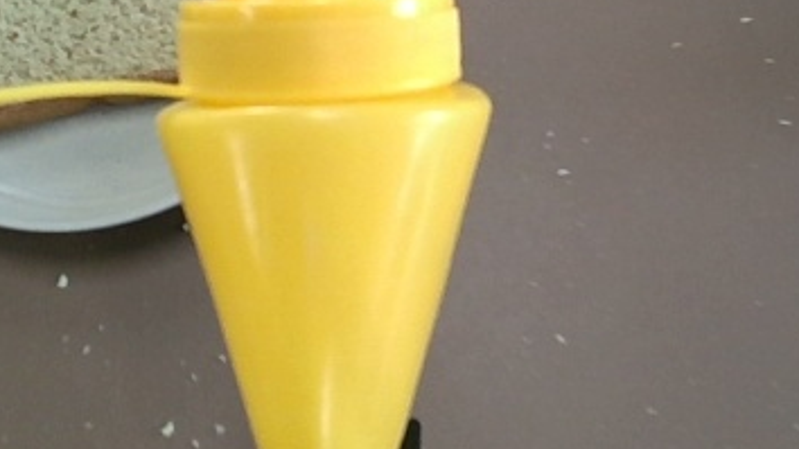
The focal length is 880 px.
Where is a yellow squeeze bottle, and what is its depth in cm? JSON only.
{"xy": [321, 145], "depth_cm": 10.2}
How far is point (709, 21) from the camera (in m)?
0.374
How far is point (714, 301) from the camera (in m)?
0.330
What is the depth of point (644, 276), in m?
0.334
